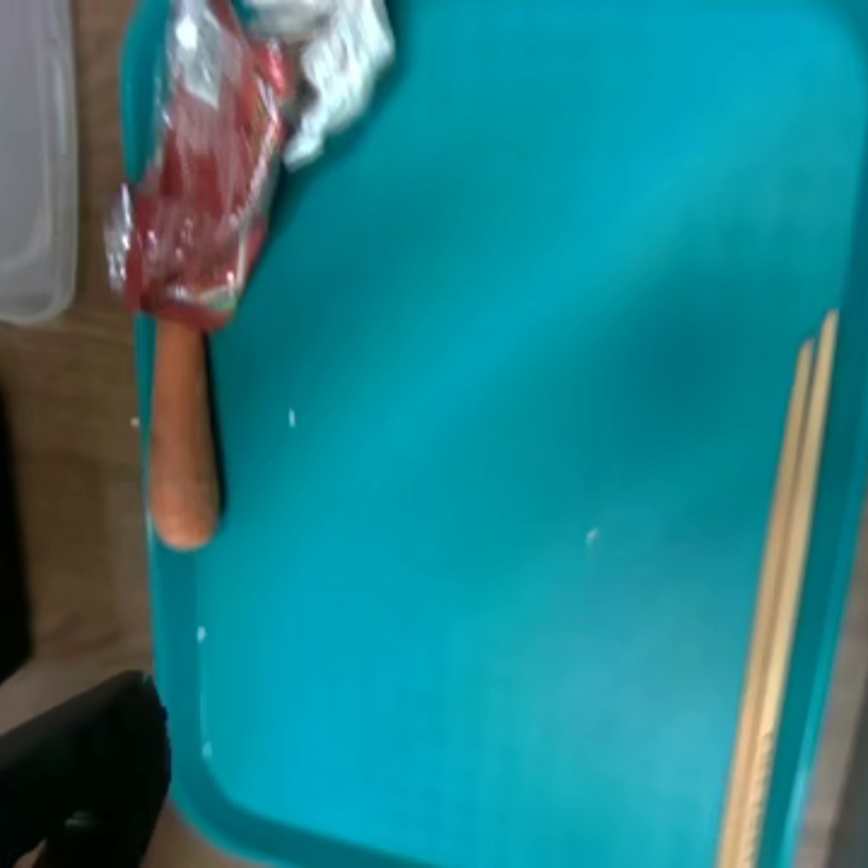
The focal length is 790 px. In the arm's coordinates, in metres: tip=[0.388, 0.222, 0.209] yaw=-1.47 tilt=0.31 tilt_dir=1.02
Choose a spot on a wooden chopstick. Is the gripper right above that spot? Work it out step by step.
Wooden chopstick: pixel (787, 550)
Going straight down, the gripper lands at: (677, 389)
Gap right in the picture ≈ 0.044 m
Gap up in the picture ≈ -0.060 m
Picture right, in the arm's axes = (cos(yaw), sin(yaw)) = (cos(-1.47), sin(-1.47)) = (0.101, -0.995)
Picture up, in the arm's axes = (-sin(yaw), cos(yaw)) = (0.995, 0.101)
Move = gap right × picture right + gap up × picture up = 0.044 × (0.101, -0.995) + (-0.060) × (0.995, 0.101) = (-0.055, -0.050) m
Goal = tip + move = (0.388, 0.222) + (-0.055, -0.050) = (0.333, 0.172) m
Length of the move = √((-0.055)² + (-0.050)²) = 0.074 m
Lined up (within 0.02 m)? 0.074 ≥ 0.02, so no
